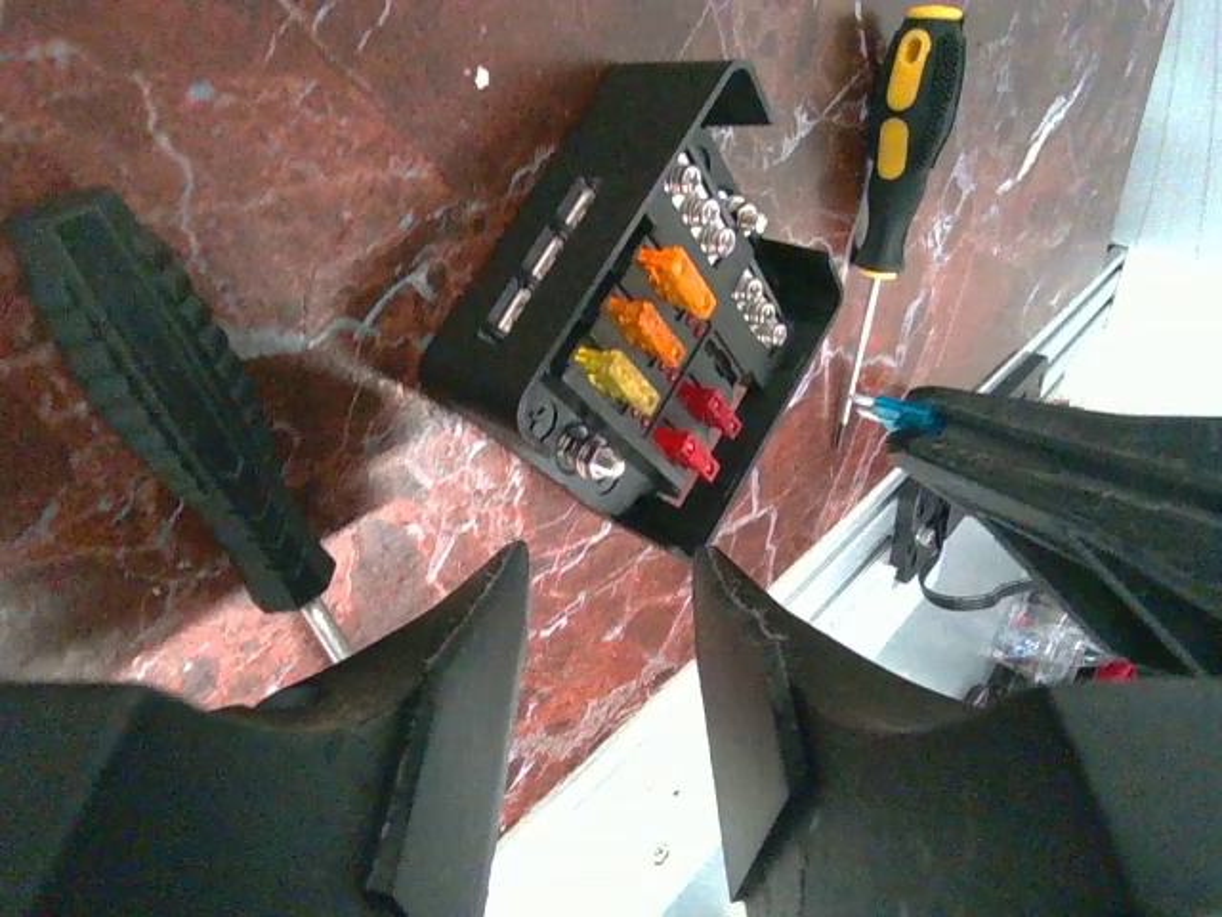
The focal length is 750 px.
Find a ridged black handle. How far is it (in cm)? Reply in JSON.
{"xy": [149, 358], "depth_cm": 10.1}
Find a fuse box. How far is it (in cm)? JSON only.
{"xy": [634, 335], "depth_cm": 15.6}
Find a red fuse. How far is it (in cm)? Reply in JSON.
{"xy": [684, 449], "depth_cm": 17.5}
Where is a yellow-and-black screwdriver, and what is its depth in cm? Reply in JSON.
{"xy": [913, 104], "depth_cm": 23.2}
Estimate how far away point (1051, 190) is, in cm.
41.5
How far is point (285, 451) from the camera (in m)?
0.137
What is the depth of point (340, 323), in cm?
13.7
